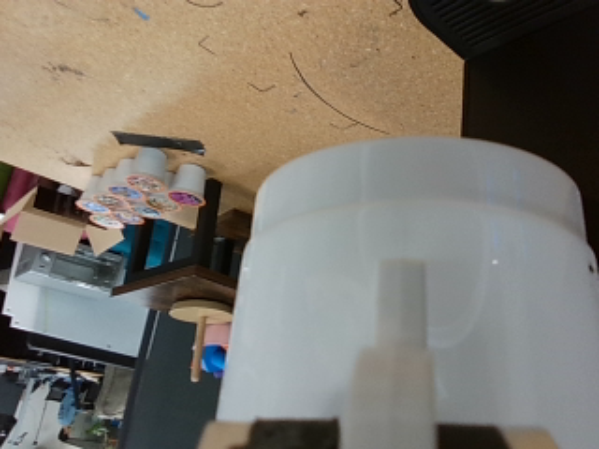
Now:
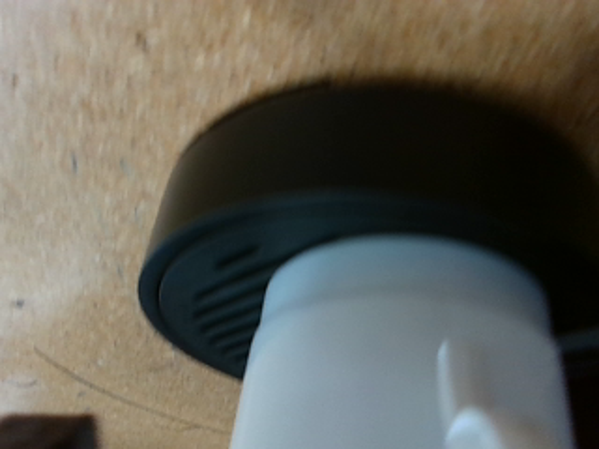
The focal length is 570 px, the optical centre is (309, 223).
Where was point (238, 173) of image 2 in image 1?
out of view
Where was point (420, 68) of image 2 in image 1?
out of view
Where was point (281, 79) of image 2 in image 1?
out of view
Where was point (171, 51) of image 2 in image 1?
out of view
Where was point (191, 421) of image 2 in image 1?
[354, 119]
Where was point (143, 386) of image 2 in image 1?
[338, 84]
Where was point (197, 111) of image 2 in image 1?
out of view
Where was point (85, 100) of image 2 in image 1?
out of view
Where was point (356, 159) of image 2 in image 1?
out of view
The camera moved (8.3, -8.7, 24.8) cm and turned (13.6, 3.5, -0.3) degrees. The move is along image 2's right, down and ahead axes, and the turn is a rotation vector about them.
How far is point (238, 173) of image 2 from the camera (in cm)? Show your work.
Match in image 1: out of view, so can't triangulate
Depth ≈ 11.4 cm
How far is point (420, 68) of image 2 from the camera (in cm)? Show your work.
Match in image 1: out of view, so can't triangulate
Depth ≈ 11.4 cm
